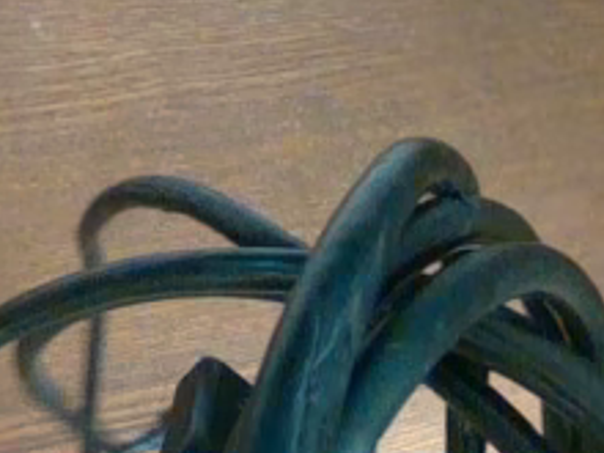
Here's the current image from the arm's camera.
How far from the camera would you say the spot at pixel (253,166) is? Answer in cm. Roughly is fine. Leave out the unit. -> 47
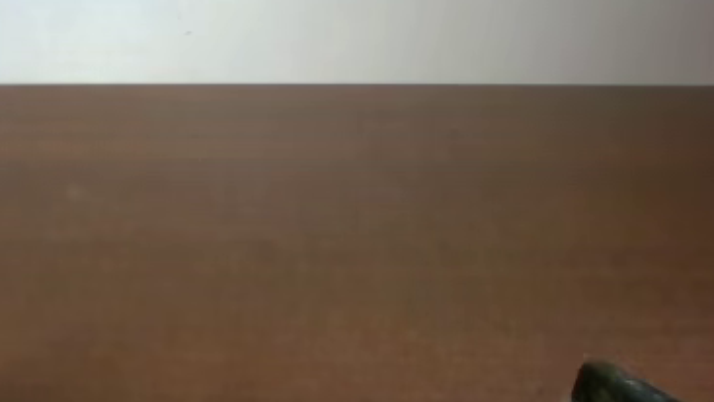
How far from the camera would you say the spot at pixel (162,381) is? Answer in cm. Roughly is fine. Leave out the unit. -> 31
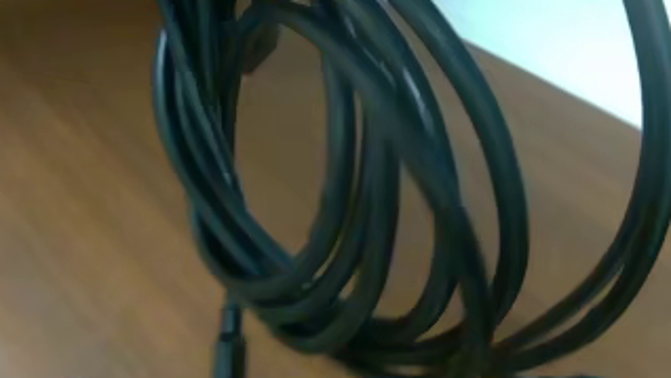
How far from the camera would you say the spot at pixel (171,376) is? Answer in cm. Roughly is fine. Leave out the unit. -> 51
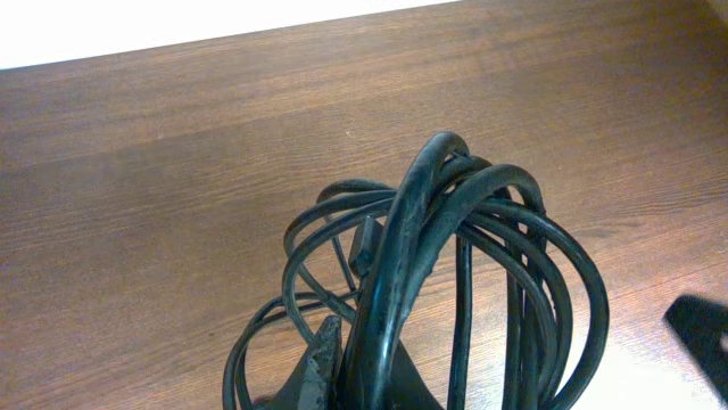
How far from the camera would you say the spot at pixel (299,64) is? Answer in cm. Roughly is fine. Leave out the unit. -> 52
